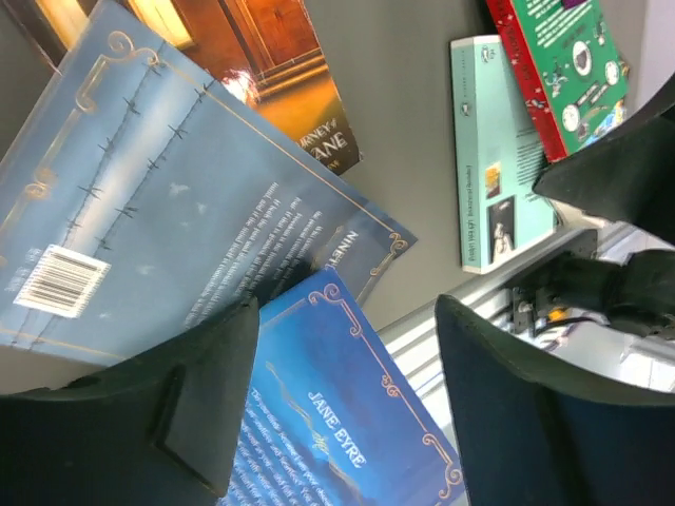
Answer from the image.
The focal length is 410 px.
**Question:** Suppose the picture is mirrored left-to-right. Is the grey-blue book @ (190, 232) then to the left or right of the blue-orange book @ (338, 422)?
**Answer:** right

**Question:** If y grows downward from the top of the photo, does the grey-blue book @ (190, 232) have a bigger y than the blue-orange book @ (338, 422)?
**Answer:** no

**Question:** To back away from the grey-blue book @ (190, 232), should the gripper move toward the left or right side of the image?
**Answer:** right

